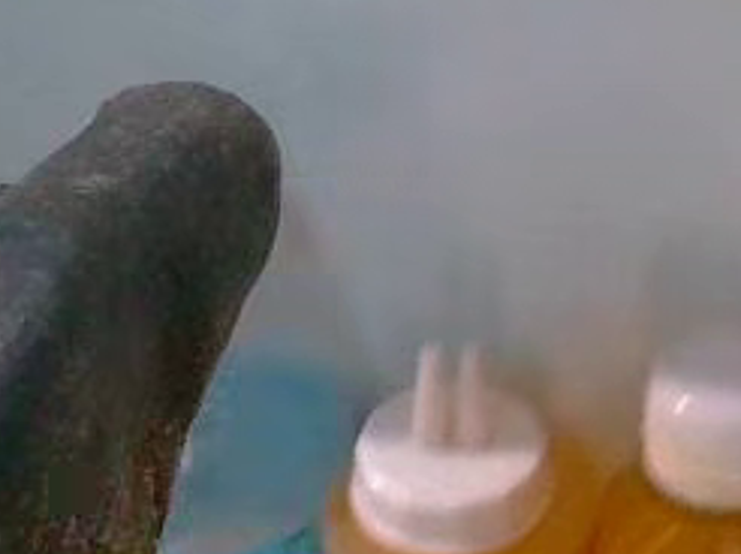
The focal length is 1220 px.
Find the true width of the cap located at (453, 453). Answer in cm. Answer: 3.7cm
